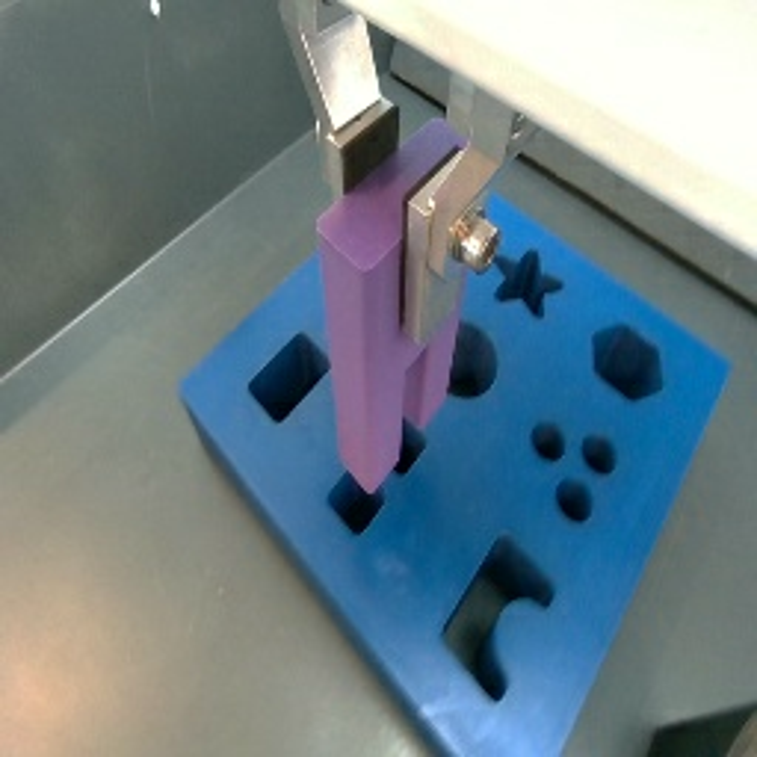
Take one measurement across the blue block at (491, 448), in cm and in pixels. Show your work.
Physical size ≈ 23.0 cm
Opposite edges: (329, 605), (643, 304)
Apparent size = √((643 − 329)² + (605 − 304)²) = 435 px
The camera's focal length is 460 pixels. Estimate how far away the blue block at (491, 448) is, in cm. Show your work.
Distance from the camera = focal length × physical size ÷ apparent size = 460 × 23.0 ÷ 435 = 24.3 cm
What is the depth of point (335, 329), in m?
0.144
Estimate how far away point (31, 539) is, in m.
0.271
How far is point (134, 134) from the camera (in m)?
0.337
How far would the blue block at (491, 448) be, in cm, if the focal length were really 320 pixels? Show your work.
Distance from the camera = focal length × physical size ÷ apparent size = 320 × 23.0 ÷ 435 = 16.9 cm
